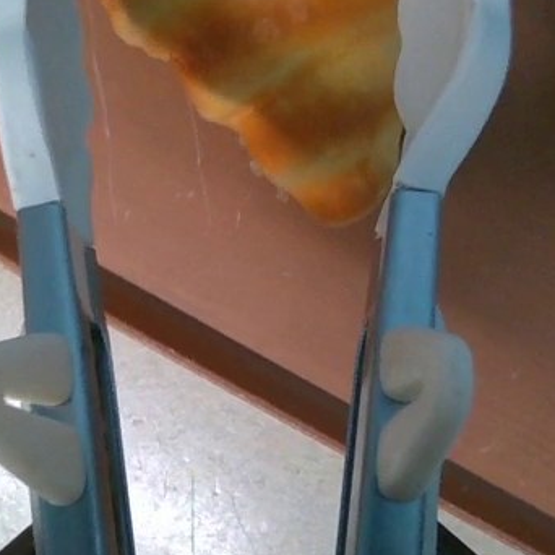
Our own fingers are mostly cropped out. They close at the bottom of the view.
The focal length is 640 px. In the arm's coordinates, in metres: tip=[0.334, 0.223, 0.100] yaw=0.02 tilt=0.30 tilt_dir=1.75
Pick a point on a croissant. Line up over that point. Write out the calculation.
Croissant: pixel (265, 62)
Spot straight below the gripper: (249, 394)
Gap right in the image ~ 0.005 m
Gap up in the image ~ 0.081 m
Image right, in the arm's axes = (cos(yaw), sin(yaw)) = (cos(0.02), sin(0.02)) = (1.000, 0.020)
Image up, in the arm's axes = (-sin(yaw), cos(yaw)) = (-0.020, 1.000)
Move = gap right * image right + gap up * image up = 0.005 * (1.000, 0.020) + 0.081 * (-0.020, 1.000) = (0.003, 0.081) m
Goal = tip + move = (0.334, 0.223) + (0.003, 0.081) = (0.337, 0.304) m
Length of the move = sqrt(0.003**2 + 0.081**2) = 0.081 m
Lined up before the move (within 0.02 m)? 0.081 >= 0.02, so no
